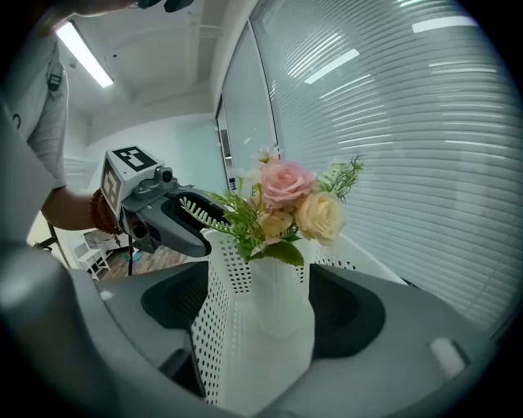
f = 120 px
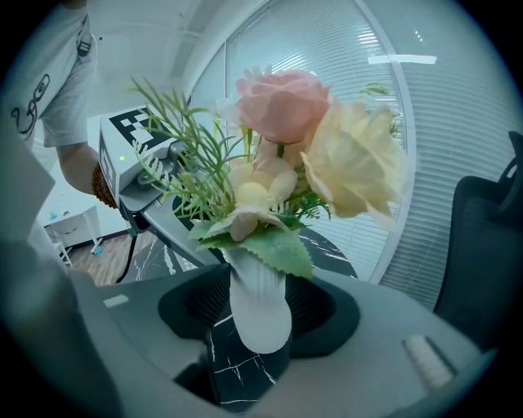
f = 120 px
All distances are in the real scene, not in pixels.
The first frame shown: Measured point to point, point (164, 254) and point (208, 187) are 62.0 in apart.
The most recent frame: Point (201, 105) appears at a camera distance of 47.4 in.
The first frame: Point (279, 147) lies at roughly 26.0 in from the camera.
